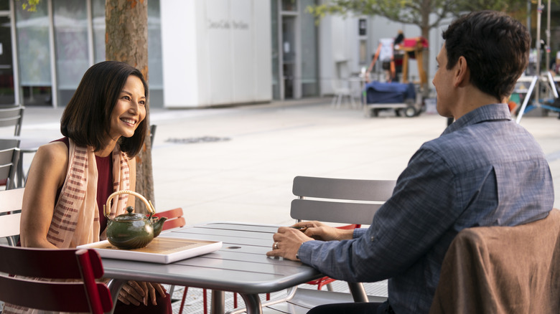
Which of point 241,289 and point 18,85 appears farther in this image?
point 18,85

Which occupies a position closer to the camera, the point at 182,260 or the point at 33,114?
the point at 182,260

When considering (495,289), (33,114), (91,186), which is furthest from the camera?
(33,114)

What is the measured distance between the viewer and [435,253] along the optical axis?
2129mm

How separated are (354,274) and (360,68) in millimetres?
32286

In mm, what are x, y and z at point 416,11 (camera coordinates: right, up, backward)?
(4346, 4619, -23516)

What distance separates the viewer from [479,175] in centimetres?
204

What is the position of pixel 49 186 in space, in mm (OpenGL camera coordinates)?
(-899, -114, -2891)

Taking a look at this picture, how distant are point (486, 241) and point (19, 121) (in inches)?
299

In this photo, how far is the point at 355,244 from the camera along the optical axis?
2.26 m

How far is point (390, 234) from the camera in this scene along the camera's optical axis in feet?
7.00

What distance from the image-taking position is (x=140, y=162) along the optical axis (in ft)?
15.7

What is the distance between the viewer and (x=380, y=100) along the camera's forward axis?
64.0 ft

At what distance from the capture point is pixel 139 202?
4836 mm

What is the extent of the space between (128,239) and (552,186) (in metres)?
1.38

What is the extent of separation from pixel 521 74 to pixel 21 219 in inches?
75.2

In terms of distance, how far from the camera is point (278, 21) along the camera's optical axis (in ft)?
90.0

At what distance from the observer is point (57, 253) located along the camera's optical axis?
2.12m

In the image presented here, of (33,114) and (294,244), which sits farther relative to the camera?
(33,114)

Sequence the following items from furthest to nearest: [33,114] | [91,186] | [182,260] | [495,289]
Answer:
[33,114]
[91,186]
[182,260]
[495,289]

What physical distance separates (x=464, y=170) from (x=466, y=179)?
24mm

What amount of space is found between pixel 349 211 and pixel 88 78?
55.4 inches

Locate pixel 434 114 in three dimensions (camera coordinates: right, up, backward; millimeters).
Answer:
(4285, 1189, -20594)
